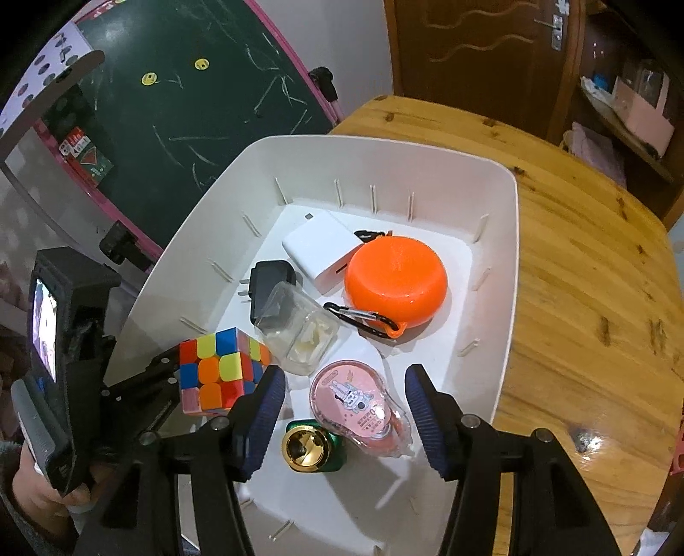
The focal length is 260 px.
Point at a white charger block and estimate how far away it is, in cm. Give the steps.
Pixel: (321, 246)
Edge pixels: (300, 269), (347, 228)
Size in the image = √((347 − 300)² + (269 − 228)²) = 62 px
Real size ≈ 5.3 cm
Depth = focal length × real size / size in the image = 260 × 5.3 / 62 = 22.2 cm
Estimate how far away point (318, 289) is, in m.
0.222
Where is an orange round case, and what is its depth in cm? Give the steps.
Pixel: (395, 276)
Edge pixels: (358, 249), (435, 313)
Size in the image = √((435 − 358)² + (313 − 249)²) = 100 px
Real size ≈ 7.4 cm
Depth = focal length × real size / size in the image = 260 × 7.4 / 100 = 19.2 cm
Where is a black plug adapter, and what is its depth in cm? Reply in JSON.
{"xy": [267, 273], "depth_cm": 22.5}
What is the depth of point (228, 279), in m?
0.249
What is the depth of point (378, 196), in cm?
24.4
